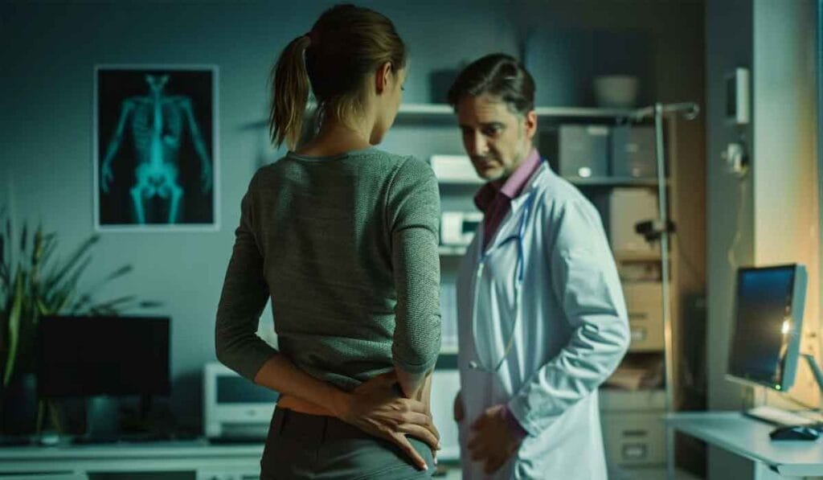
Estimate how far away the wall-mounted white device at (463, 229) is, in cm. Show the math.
Opposite edges: (440, 223), (480, 223)
Real size ≈ 17.1 cm
Size in pixels = 480 − 440 = 40 px
Focal length ≈ 1010 px
Distance = focal length × real size / size in pixels = 1010 × 17.1 / 40 = 431.8 cm
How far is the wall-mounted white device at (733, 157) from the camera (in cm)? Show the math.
Opposite edges: (736, 142), (736, 175)
Real size ≈ 12.3 cm
Size in pixels = 175 − 142 = 33 px
Distance = focal length × real size / size in pixels = 1010 × 12.3 / 33 = 376.5 cm
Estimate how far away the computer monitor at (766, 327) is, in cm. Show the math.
Opposite edges: (774, 265), (761, 386)
Real size ≈ 32.8 cm
Size in pixels = √((774 − 761)² + (386 − 265)²) = 122 px
Distance = focal length × real size / size in pixels = 1010 × 32.8 / 122 = 271.5 cm
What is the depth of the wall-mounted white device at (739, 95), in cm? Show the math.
Opposite edges: (738, 66), (738, 125)
Real size ≈ 20.9 cm
Size in pixels = 125 − 66 = 59 px
Distance = focal length × real size / size in pixels = 1010 × 20.9 / 59 = 357.8 cm
